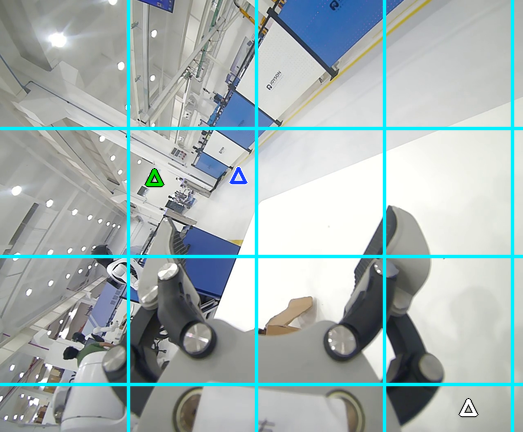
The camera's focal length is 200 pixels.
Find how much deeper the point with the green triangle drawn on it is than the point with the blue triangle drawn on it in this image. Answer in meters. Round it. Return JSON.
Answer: {"estimate_m": 0.9}
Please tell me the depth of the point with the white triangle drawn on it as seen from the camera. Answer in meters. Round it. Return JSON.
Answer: {"estimate_m": 0.2}
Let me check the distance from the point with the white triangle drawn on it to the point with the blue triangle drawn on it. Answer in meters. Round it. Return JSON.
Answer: {"estimate_m": 4.7}
